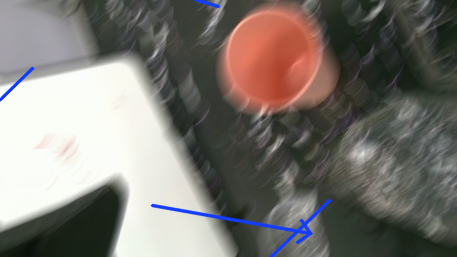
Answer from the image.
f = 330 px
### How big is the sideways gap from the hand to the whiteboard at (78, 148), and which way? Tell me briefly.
Just about 180 mm to the left.

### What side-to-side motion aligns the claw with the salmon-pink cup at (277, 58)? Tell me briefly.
Maybe 61 mm to the right.

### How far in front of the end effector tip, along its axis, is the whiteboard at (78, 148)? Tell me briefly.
Approx. 177 mm.

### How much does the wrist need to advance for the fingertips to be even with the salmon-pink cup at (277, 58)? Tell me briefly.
230 mm in the pointing direction.

